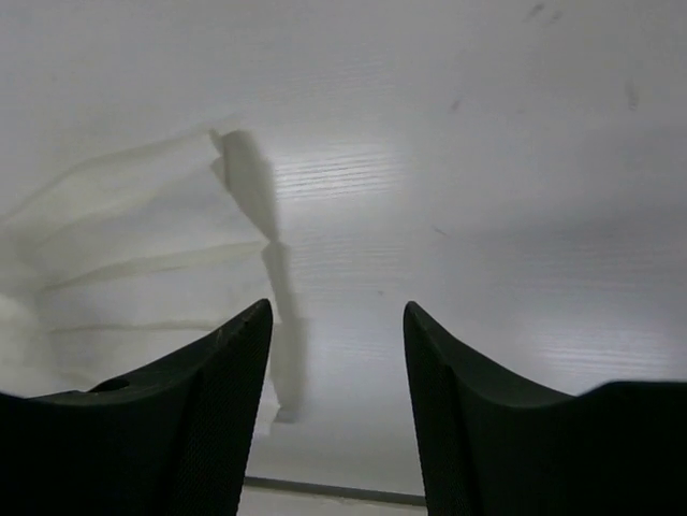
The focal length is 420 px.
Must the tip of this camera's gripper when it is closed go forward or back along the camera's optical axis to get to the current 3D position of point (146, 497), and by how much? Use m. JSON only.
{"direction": "back", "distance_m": 0.083}

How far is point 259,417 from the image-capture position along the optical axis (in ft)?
1.36

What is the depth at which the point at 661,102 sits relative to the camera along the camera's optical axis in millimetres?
281

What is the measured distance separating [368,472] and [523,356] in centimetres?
18.3

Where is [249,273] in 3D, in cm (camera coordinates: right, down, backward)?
(-9.5, 1.7, -38.6)

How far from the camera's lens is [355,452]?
394mm

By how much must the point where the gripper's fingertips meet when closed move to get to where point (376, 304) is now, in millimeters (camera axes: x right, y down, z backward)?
(26, 23, -211)

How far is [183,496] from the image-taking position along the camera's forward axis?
0.250ft

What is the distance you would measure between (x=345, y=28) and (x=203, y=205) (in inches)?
7.62

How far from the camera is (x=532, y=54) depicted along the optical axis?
29.5 centimetres

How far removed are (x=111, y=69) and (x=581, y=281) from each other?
44.0 centimetres

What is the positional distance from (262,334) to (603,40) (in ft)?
0.99

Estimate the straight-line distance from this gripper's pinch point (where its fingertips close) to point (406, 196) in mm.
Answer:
205

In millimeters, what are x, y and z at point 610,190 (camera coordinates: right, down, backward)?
(184, -46, -299)

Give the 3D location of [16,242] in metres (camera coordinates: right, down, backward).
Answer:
(-0.364, -0.013, -0.450)

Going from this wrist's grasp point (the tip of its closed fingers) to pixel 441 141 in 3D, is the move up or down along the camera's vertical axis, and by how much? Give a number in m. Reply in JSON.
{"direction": "up", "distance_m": 0.106}

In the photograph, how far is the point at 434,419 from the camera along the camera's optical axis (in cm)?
9.4

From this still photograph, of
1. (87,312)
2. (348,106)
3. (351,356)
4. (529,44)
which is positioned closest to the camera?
(529,44)

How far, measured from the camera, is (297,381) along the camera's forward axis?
395mm

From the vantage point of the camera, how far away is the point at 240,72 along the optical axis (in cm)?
35.0

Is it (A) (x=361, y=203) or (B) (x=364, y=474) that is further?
(B) (x=364, y=474)

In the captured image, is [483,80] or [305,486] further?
[305,486]

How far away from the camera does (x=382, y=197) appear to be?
1.120 ft

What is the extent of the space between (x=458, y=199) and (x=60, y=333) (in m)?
0.45

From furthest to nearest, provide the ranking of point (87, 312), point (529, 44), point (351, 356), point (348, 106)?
point (87, 312) > point (351, 356) > point (348, 106) > point (529, 44)

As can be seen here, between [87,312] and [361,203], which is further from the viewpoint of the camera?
[87,312]

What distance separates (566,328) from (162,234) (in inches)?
14.32
